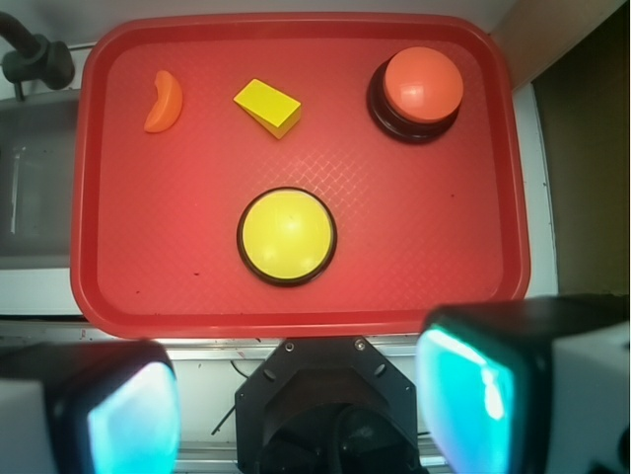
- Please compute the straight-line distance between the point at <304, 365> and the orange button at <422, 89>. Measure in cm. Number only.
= 25.2
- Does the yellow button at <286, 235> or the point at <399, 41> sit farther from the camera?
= point at <399, 41>
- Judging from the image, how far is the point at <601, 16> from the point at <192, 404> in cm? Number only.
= 43.8
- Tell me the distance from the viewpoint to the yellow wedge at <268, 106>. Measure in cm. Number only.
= 28.1
